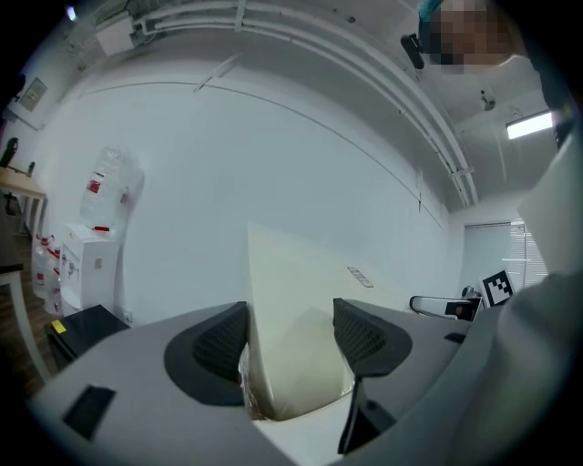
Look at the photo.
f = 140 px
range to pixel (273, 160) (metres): 0.809
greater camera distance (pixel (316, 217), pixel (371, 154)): pixel (371, 154)
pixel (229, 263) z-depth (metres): 0.713
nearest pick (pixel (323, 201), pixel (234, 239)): pixel (234, 239)
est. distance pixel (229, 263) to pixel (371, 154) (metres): 1.448
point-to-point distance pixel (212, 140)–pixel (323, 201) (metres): 0.831
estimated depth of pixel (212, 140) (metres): 0.705
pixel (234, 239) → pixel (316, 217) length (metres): 0.514
